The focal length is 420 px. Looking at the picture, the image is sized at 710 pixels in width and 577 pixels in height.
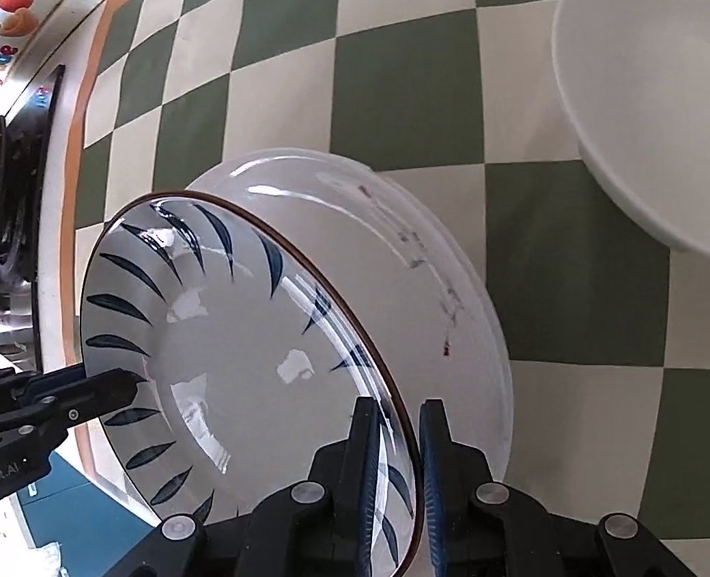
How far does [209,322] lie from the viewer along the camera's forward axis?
0.176m

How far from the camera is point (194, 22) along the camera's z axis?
0.253 metres

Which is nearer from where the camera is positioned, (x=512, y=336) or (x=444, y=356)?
(x=444, y=356)

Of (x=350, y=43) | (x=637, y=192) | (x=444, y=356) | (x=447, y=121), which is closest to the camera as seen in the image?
(x=637, y=192)

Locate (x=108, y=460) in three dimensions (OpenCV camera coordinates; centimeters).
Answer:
(-23.6, 15.7, 32.4)

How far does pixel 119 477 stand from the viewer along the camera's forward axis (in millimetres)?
316

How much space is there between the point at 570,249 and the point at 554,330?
0.032 m

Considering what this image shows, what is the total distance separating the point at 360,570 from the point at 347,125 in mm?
180

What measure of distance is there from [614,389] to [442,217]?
0.099 meters

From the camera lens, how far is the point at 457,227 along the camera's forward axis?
16.7 cm

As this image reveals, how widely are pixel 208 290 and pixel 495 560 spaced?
15.0 cm

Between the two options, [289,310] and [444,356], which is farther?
[289,310]

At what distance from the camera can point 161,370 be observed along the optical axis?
19.5 centimetres

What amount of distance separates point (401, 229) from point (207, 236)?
0.083m

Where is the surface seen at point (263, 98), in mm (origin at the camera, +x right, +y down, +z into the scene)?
(-53, -106, 217)

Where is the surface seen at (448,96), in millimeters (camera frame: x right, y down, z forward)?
(39, -84, 167)

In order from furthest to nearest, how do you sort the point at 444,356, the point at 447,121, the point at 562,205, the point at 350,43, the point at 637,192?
the point at 350,43 > the point at 447,121 > the point at 562,205 > the point at 444,356 > the point at 637,192

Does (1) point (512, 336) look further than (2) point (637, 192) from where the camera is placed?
Yes

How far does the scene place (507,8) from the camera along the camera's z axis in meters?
0.151

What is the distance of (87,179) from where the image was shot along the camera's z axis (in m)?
0.327

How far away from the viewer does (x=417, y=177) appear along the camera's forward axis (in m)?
0.175

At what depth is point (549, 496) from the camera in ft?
0.486

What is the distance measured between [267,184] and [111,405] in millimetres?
129
